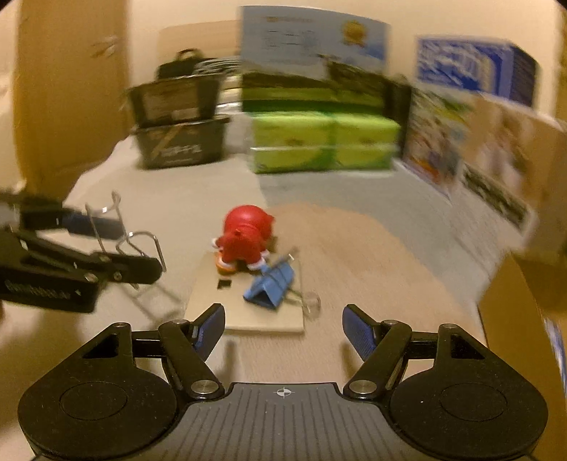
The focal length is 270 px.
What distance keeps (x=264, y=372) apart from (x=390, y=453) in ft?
0.44

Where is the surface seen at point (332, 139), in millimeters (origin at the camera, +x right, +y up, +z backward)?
(81, 150, -421)

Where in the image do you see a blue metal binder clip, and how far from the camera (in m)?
(271, 287), 0.192 m

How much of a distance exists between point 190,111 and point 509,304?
0.52 metres

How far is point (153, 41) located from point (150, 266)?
1.65 metres

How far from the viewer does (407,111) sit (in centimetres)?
47.6

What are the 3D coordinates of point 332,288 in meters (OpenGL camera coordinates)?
(0.042, -0.048, -0.222)

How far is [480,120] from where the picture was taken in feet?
0.74

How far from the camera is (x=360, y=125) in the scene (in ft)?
1.37

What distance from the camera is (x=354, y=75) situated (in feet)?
1.38

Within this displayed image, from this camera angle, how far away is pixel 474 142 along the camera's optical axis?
244 mm

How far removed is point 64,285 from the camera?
0.09m

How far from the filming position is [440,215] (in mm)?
340

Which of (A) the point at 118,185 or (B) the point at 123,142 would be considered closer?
(A) the point at 118,185

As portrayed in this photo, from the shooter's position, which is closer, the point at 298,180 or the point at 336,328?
the point at 336,328

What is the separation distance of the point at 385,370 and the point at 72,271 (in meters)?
0.13

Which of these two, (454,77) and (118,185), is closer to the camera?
(454,77)

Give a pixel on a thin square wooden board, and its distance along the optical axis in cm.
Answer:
(248, 308), 19.0 cm

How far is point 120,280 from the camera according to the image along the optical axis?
0.438 ft

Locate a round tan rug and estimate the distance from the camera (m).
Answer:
(374, 254), 0.261 m
